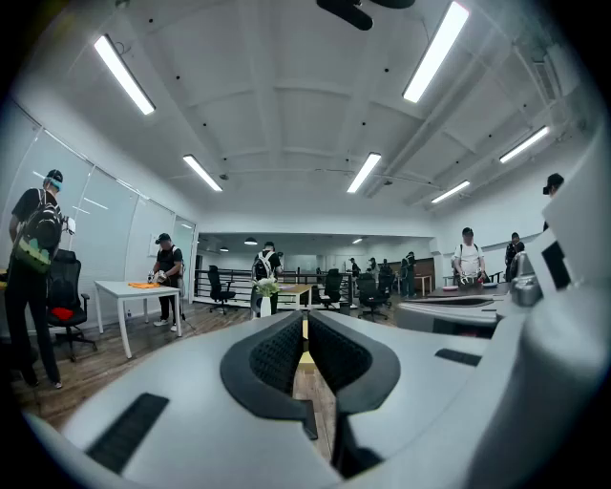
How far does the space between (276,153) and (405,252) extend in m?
6.394

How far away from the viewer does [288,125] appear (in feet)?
7.947

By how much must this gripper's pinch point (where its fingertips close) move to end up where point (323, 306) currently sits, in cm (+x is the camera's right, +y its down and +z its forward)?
(52.0, 172.7, 374.3)

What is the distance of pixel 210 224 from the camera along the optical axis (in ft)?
13.410

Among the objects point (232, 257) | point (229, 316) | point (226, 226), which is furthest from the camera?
point (232, 257)

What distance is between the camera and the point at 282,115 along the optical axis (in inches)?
85.97

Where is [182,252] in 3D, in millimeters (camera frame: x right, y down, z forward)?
(-3425, 278, 3381)

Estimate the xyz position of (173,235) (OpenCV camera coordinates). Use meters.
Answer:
(-3.386, -0.191, 2.989)

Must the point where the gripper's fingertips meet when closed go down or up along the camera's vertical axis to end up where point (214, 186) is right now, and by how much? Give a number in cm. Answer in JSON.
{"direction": "up", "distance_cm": 130.5}

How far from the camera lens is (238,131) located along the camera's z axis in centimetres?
242.2

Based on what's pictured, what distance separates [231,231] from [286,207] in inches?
72.09

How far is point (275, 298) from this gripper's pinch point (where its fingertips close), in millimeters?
2489

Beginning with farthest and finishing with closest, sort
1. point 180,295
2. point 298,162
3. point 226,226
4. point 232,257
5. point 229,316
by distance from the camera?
point 232,257, point 226,226, point 298,162, point 229,316, point 180,295

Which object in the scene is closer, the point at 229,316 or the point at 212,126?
the point at 212,126

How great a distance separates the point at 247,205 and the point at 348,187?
9.921 feet

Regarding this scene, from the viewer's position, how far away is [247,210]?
424.3 centimetres

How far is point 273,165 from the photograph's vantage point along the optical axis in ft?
11.529

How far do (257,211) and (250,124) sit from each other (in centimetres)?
241.8

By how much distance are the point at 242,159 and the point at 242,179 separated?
2.716 ft

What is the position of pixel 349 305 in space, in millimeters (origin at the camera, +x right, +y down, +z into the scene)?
(1195, 1641, 3537)

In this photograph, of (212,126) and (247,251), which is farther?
(247,251)

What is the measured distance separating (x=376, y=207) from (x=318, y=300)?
3537 mm

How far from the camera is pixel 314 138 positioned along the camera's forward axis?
2.716 metres

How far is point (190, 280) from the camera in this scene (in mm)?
3603

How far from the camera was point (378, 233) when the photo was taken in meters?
4.356

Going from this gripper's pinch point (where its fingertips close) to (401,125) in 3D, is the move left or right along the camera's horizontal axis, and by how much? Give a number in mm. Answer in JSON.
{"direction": "right", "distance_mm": 1953}

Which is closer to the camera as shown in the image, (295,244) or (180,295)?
(180,295)
